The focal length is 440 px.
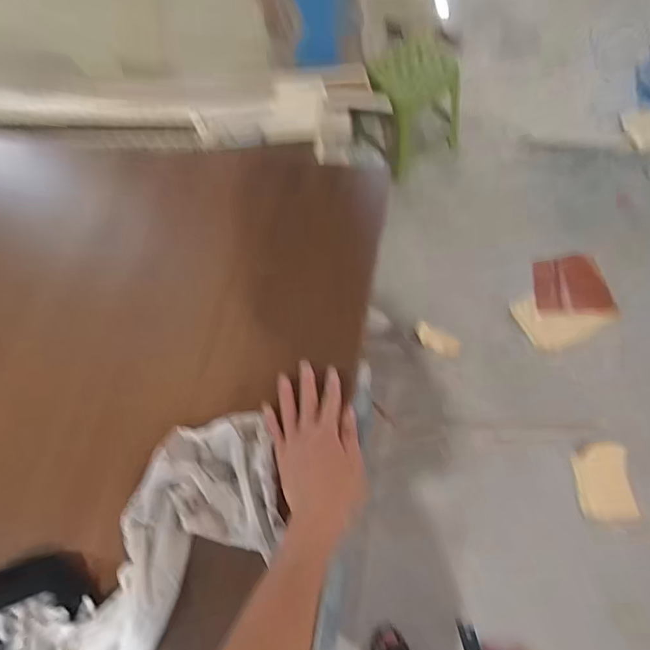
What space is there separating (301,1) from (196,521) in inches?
74.57

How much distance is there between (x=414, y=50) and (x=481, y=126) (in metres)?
0.36

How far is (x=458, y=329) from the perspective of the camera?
146.7 cm

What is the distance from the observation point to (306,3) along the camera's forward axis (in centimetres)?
174.3

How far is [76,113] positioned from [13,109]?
0.16 metres

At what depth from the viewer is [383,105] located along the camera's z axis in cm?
142.9

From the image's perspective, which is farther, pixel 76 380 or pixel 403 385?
pixel 403 385

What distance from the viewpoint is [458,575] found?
1.17 metres

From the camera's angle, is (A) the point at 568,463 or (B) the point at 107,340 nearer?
(B) the point at 107,340

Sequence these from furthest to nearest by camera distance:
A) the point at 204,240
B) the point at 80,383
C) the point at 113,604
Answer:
the point at 204,240 → the point at 80,383 → the point at 113,604

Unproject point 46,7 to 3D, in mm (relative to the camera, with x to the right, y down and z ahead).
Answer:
(-1112, -1267, 2085)

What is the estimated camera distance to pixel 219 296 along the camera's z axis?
25.77 inches

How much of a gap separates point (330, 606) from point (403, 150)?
1.53 metres

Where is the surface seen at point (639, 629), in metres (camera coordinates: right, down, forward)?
(0.926, 0.896, 1.103)

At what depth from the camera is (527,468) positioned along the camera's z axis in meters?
1.31

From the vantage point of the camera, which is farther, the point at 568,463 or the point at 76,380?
the point at 568,463

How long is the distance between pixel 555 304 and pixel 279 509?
1326 mm

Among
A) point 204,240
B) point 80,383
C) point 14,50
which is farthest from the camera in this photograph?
point 14,50

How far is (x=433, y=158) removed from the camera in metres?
1.69

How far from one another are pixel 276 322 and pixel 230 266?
140 millimetres

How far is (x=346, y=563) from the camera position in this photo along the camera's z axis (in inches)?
46.78

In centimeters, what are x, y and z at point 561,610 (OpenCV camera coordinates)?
(75.8, 91.7, 123.4)

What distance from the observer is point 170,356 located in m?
0.63
